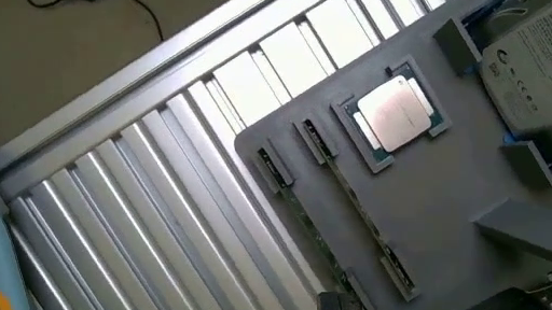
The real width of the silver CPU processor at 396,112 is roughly 0.049 m.
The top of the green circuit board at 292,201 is 0.028 m above the table.
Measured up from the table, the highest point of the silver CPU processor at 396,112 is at 0.023 m.
